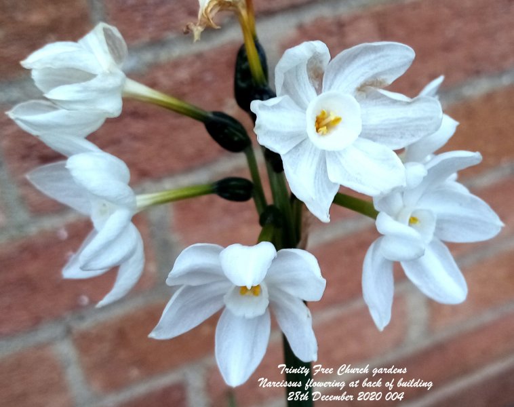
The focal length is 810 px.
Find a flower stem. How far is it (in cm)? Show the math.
Location: (163, 100)
Edge pixels: (124, 85), (208, 117)
Span in the image = √((208 − 124)² + (117 − 85)²) = 90 px
Real span ≈ 2.0 cm
Depth = focal length × real span / span in the image = 810 × 2.0 / 90 = 18.0 cm
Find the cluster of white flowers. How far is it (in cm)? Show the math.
Location: (317, 164)
Edge pixels: (28, 174), (493, 211)
Span in the image = √((493 − 28)² + (211 − 174)²) = 466 px
Real span ≈ 9.6 cm
Depth = focal length × real span / span in the image = 810 × 9.6 / 466 = 16.7 cm
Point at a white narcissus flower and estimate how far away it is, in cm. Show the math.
Location: (342, 120)
Edge pixels: (282, 158), (413, 56)
Span in the image = √((413 − 282)² + (158 − 56)²) = 166 px
Real span ≈ 3.4 cm
Depth = focal length × real span / span in the image = 810 × 3.4 / 166 = 16.6 cm
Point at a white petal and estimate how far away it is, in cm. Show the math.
Location: (55, 119)
Edge pixels: (7, 114), (101, 124)
Span in the image = √((101 − 7)² + (124 − 114)²) = 95 px
Real span ≈ 1.9 cm
Depth = focal length × real span / span in the image = 810 × 1.9 / 95 = 16.2 cm
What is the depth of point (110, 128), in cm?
24.1
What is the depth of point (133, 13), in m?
0.230
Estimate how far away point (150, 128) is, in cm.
24.6
